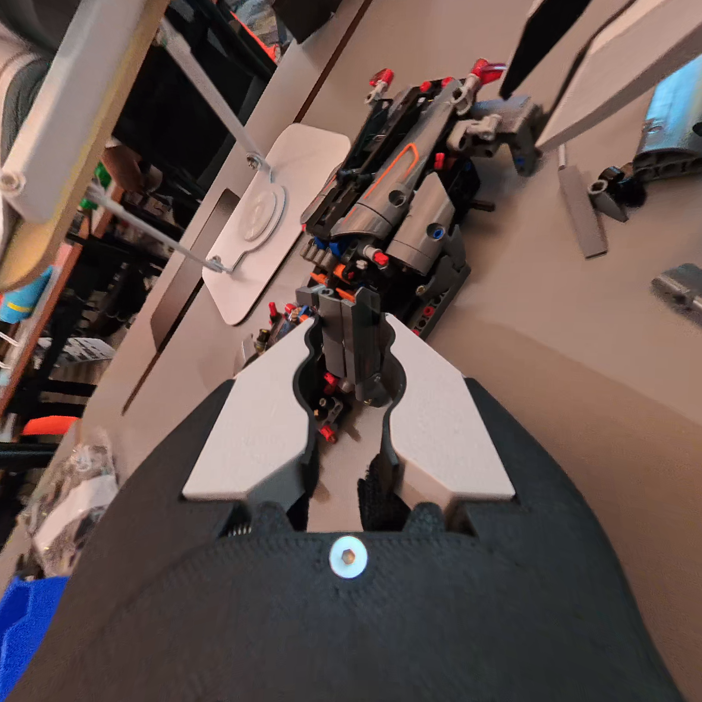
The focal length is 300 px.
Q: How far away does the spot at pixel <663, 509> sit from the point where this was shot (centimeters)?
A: 10.8 cm
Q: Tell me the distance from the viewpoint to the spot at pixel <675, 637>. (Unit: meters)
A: 0.099 m
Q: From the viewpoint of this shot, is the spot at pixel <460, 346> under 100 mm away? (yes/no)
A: no
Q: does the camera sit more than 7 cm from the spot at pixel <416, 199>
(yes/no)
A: yes
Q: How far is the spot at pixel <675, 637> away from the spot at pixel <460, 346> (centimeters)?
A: 12.7 cm
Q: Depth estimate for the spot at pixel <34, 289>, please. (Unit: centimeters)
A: 150.2 cm
